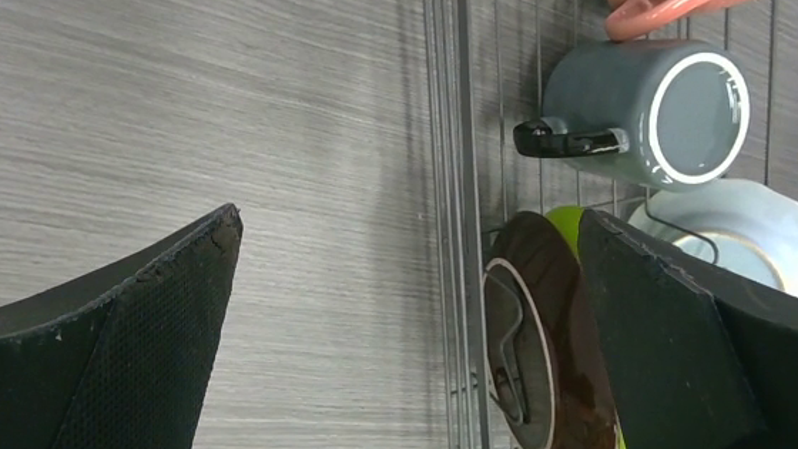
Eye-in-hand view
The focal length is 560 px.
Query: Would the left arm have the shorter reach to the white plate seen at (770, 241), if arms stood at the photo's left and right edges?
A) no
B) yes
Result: A
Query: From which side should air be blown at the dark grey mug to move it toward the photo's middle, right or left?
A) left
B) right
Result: B
